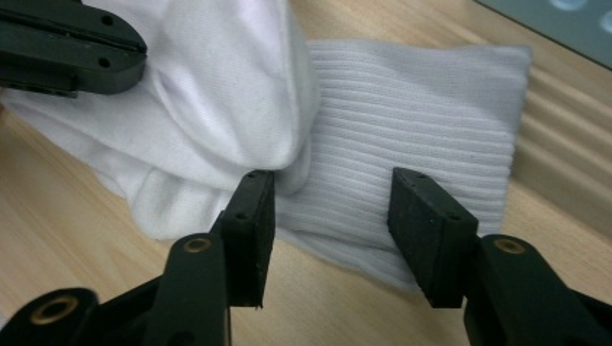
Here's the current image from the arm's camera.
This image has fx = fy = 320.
Which object, the sock at (427, 123) or the spot at (459, 217), has more distance to the camera? Answer: the sock at (427, 123)
What is the Euclidean distance between the sock at (427, 123) and the spot at (331, 193)? A rough figure will do. Say it as you would aloud. Answer: four centimetres
What's the distance to the spot at (331, 193) from the camera position? A rough figure will do. Say it as you would aloud. Answer: ten centimetres
